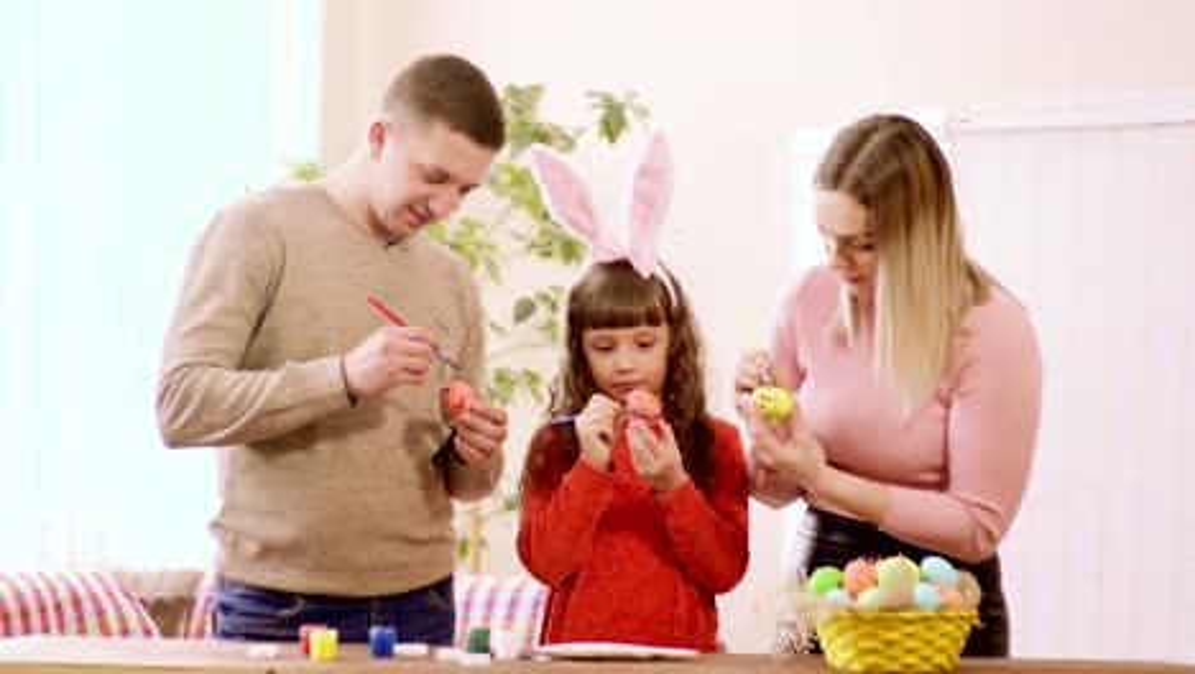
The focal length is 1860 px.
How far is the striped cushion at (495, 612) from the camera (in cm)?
459.8
